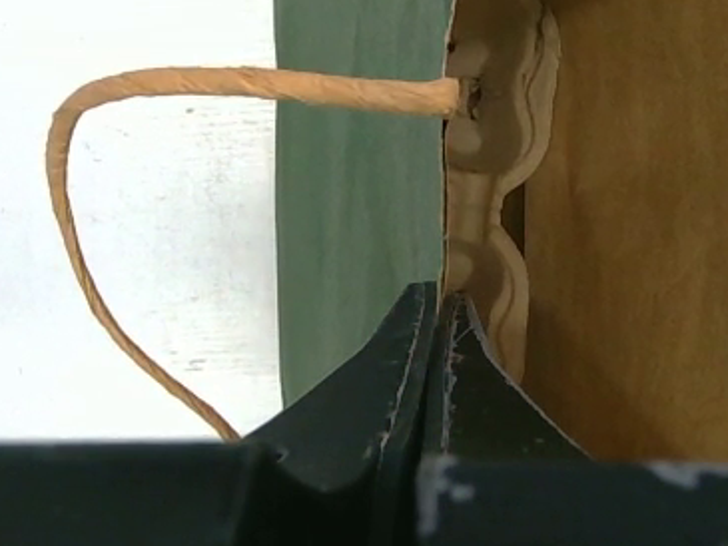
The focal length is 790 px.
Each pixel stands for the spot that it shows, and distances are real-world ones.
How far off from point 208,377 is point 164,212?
0.291ft

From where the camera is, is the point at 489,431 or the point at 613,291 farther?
the point at 613,291

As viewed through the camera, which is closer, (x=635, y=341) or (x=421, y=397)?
(x=421, y=397)

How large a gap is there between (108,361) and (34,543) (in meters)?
0.41

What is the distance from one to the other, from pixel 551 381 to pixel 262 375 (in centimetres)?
15.3

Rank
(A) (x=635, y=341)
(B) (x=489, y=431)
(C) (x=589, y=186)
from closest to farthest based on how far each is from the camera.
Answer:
(B) (x=489, y=431), (A) (x=635, y=341), (C) (x=589, y=186)

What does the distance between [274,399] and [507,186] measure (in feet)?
0.55

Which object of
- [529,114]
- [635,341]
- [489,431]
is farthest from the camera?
[529,114]

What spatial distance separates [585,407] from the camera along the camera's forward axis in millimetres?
336

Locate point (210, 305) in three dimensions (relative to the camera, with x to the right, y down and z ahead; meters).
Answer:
(-0.078, 0.016, 0.421)

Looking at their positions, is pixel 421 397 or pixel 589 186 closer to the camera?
pixel 421 397

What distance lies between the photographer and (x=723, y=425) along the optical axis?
0.25 metres

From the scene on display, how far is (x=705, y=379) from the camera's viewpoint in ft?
0.84

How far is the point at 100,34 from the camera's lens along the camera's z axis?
0.40m

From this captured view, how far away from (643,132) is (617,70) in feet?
0.10

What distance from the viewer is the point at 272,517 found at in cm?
4.2

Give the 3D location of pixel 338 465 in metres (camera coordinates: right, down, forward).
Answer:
(-0.002, 0.017, 0.073)

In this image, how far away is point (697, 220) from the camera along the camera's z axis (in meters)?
0.26

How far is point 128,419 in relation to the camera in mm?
429

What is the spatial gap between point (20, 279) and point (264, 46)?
169 millimetres

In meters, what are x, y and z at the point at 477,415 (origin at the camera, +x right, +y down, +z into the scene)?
(0.013, 0.016, 0.087)

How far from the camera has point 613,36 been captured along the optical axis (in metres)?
0.30

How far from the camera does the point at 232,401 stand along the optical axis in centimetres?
42.9
